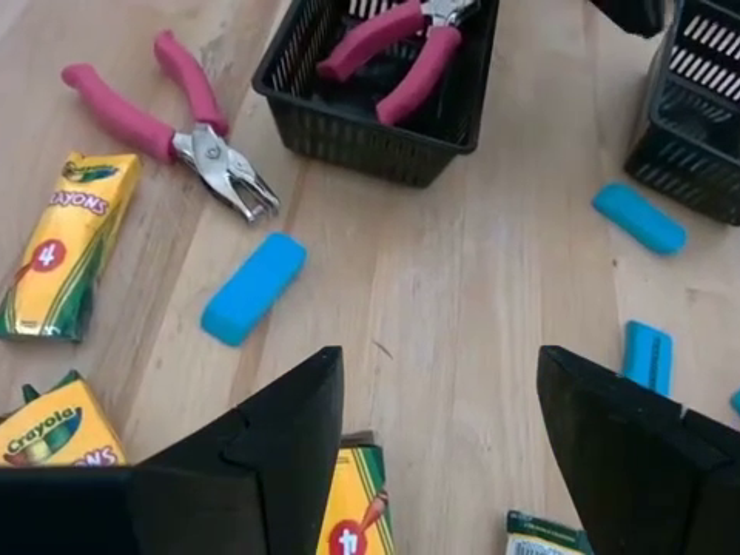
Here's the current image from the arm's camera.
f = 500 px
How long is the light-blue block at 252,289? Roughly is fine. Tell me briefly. Best guess, 6cm.
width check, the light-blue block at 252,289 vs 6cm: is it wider No.
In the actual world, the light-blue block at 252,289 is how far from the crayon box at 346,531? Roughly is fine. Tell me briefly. It's about 11cm.
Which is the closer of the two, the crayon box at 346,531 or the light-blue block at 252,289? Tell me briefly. The crayon box, it seems.
